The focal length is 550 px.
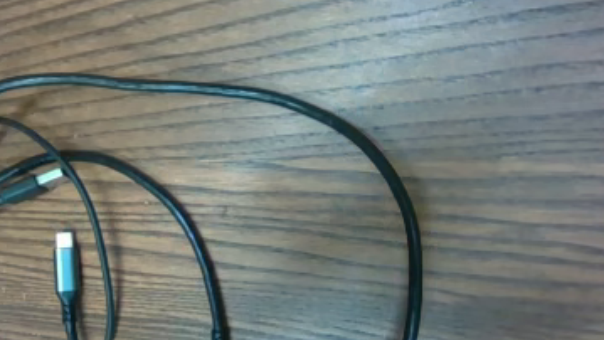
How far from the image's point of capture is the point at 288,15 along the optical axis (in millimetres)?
221

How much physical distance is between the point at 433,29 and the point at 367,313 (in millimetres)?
113

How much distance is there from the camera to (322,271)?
0.749 ft

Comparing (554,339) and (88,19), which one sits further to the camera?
(88,19)

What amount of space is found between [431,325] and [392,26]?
0.383 feet

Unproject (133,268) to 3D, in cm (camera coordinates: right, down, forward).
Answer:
(-7.8, 4.6, 24.3)

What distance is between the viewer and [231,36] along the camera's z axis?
22.6 centimetres

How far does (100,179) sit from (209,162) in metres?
0.055

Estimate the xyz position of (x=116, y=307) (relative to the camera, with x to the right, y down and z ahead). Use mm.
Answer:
(-88, 65, 247)

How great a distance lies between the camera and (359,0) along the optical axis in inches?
8.49

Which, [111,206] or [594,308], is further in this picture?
[111,206]

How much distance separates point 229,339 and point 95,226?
0.080m

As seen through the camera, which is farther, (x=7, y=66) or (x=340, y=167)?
(x=7, y=66)

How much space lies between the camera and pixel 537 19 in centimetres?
20.6

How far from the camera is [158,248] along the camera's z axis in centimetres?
24.0

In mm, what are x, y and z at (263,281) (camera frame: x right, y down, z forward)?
(-17, 48, 233)

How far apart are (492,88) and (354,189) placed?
0.202 feet

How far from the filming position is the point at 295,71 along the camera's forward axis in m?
0.222

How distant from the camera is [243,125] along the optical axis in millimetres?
228

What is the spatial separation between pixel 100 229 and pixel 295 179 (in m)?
0.094

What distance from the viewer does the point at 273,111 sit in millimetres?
226
